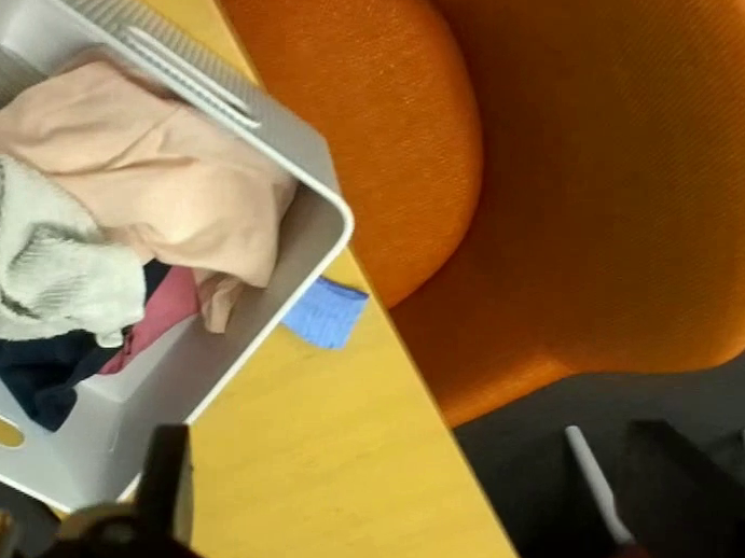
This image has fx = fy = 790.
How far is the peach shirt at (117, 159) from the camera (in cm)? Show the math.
Physical size ≈ 22.7 cm
Edge pixels: (22, 92), (272, 268)
Apparent size = √((272 - 22)² + (268 - 92)²) = 306 px
Distance = focal length × physical size / apparent size = 790 × 22.7 / 306 = 58.6 cm
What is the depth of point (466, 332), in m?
1.024
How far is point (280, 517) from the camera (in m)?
0.923
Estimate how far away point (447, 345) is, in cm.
103.7
